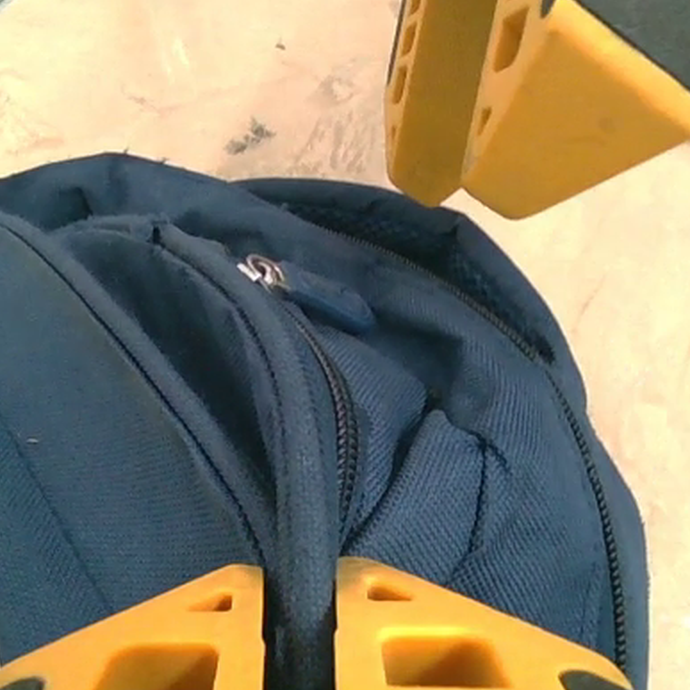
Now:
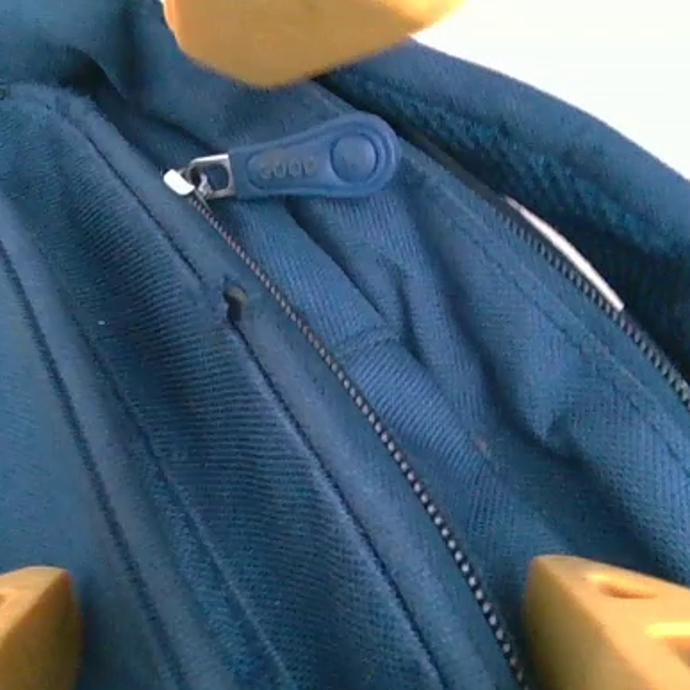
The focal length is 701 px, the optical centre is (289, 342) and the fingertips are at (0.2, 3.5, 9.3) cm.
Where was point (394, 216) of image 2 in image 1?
[391, 364]
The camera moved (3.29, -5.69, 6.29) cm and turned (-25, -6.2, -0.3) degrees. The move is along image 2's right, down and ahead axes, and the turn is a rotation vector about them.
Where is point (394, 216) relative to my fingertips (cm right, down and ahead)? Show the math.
Match in image 1: (391, 364)
Lens distortion: small
With the camera's turn undone = (391, 364) rotated by (25, 6.2, 0.3) degrees = (485, 39)
Disparity in y = 39 - 216 = -177 px
Pixels from centre = 39 - 342 = -303 px
Depth = (focal length · move down - pixels from centre · move ahead) / disparity = (701 · (-5.69) - (-303) · 6.29) / (-177) = (-3988.69 - (-1905.87)) / (-177) = -2082.82 / (-177) = 11.8 cm
Right of the camera = (x - centre x) · depth / focal length = (394 - 289) · 11.8 / 701 = 1.8 cm
Down from the camera = (y - centre y) · depth / focal length = (216 - 342) · 11.8 / 701 = -2.1 cm
From the fingertips = (right, down, depth) - fingertips = (1.8, -2.1, 11.8) - (0.2, 3.5, 9.3) = (1.6, -5.6, 2.5) cm
Between the fingers? no
